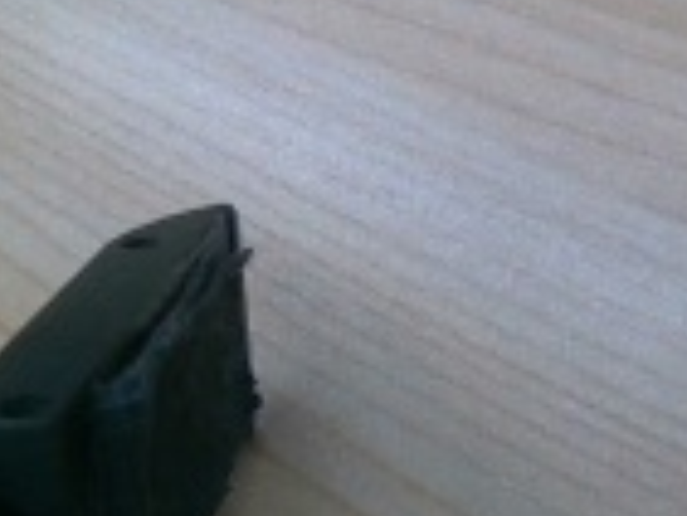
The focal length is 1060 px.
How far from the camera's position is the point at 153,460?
0.071 meters

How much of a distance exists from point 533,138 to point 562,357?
0.027 metres

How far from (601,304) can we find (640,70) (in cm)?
3.1

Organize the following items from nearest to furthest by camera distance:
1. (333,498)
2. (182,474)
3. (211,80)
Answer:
(182,474) < (333,498) < (211,80)

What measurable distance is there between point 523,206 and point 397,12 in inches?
1.24

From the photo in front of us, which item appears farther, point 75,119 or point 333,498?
point 75,119

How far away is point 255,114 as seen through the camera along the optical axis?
125 millimetres

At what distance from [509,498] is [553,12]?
0.195 ft

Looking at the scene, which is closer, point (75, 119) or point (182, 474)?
point (182, 474)

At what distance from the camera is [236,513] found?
10.5 centimetres

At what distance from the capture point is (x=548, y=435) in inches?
4.06

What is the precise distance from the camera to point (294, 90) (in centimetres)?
12.6

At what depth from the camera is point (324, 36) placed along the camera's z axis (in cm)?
12.9

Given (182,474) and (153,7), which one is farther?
(153,7)

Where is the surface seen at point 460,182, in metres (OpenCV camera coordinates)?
(0.013, -0.008, 0.117)

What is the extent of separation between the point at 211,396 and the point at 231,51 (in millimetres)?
60

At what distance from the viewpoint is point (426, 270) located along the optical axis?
0.113 meters

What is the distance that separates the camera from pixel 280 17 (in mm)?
131

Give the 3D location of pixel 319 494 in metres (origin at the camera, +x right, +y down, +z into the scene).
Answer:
(-0.002, 0.022, 0.104)

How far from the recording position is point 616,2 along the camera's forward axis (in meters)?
0.125

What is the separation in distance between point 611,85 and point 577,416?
0.133 feet

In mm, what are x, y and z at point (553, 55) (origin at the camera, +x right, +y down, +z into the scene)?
(25, -24, 123)

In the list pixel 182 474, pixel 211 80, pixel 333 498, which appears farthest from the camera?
pixel 211 80
